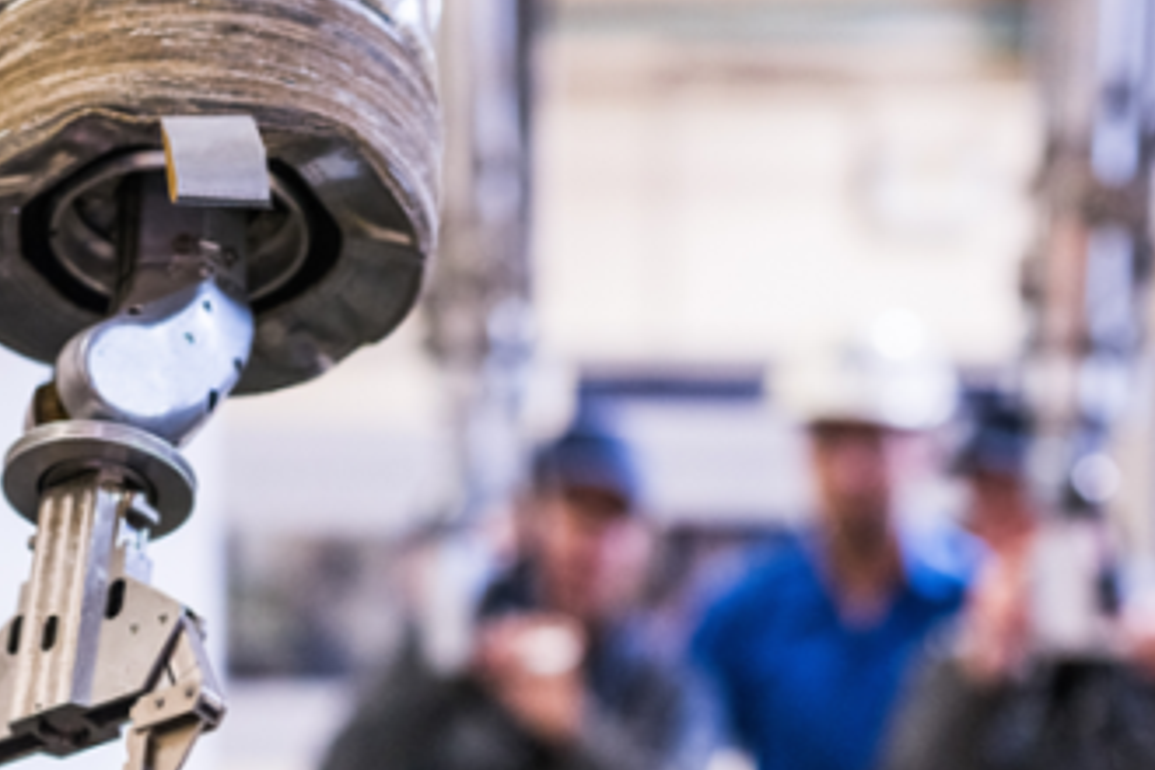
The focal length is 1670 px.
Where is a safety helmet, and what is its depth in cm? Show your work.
Position in the image: (869, 379)
Opposite edges: (768, 386), (953, 372)
Size in the image = √((953 − 768)² + (386 − 372)²) = 186 px
True size ≈ 27.9 cm
Depth = focal length × true size ÷ size in the image = 1670 × 27.9 ÷ 186 = 250.5 cm
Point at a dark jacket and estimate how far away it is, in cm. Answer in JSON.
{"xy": [1090, 764], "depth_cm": 218.4}
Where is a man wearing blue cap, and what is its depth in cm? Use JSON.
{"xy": [544, 701], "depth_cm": 217.0}
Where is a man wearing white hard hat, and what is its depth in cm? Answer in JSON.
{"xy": [841, 603], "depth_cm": 251.9}
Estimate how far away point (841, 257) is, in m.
3.462
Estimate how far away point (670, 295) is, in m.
3.491
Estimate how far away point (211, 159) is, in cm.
78.8
